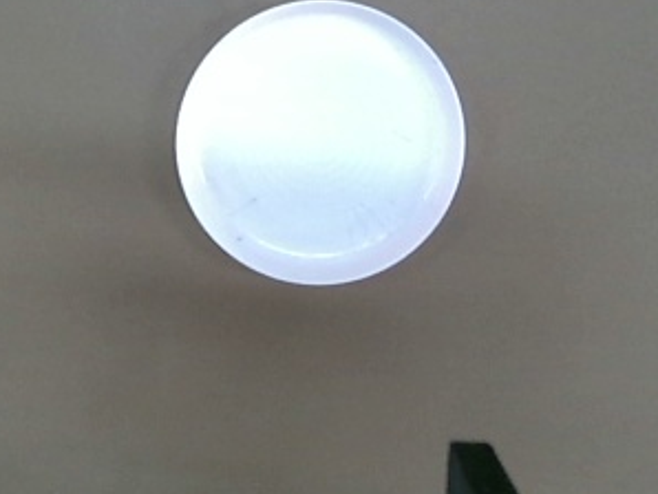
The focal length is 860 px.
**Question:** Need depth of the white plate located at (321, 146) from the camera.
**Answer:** around 55.2 cm

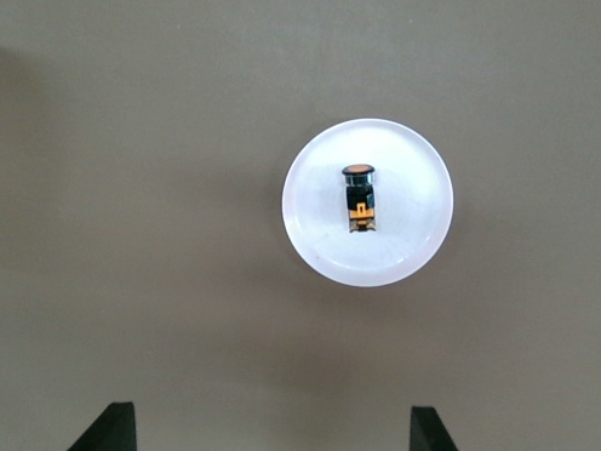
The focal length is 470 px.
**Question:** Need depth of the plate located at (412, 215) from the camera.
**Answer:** around 51.7 cm

